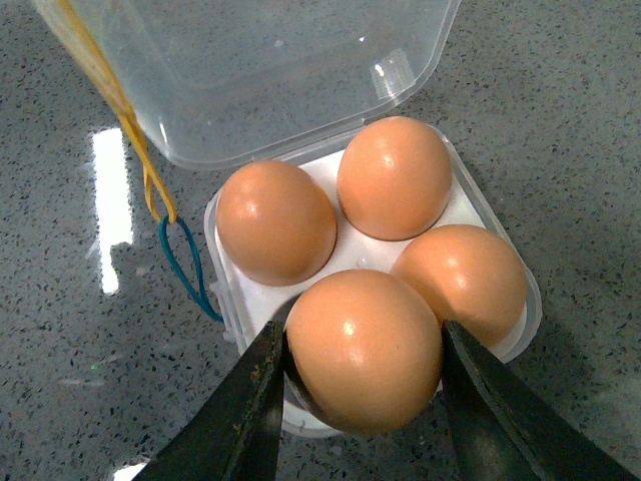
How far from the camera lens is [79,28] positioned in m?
0.079

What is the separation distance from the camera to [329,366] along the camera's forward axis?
3.39 inches

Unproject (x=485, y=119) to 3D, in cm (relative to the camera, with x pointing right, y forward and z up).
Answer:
(8.5, 20.6, 6.5)

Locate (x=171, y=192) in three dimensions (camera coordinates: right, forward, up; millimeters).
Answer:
(-76, 202, 27)

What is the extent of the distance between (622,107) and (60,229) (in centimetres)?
29.1

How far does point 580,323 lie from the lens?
0.525ft

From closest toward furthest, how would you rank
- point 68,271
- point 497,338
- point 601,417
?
1. point 497,338
2. point 601,417
3. point 68,271

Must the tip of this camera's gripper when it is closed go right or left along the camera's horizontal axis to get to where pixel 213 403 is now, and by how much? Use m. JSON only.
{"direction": "left", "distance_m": 0.026}

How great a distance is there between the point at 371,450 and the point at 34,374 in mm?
145

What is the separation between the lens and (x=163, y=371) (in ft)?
0.544

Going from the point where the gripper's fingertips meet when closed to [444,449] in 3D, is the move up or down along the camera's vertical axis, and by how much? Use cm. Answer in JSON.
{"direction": "down", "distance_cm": 5.2}

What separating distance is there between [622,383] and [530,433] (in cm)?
12.0

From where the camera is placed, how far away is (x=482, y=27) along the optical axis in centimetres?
23.4

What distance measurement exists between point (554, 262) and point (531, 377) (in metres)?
0.051

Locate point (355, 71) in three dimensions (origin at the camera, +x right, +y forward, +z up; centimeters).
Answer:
(1.9, 22.8, 10.0)

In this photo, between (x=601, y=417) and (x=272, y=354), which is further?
(x=601, y=417)

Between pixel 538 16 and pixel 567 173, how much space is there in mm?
112

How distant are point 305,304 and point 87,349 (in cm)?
12.8

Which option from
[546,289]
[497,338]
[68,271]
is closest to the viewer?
[497,338]

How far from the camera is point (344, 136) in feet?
0.519

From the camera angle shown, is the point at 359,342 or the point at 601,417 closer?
the point at 359,342

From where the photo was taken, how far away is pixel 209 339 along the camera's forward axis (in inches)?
6.68

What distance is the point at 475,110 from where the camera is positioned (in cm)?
20.9

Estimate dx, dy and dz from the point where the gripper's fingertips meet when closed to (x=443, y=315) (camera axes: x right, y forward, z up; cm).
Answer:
(2.6, 1.0, 0.3)

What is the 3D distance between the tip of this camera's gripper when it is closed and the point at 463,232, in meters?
0.046

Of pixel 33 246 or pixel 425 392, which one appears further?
pixel 33 246

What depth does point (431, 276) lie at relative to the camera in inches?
4.45
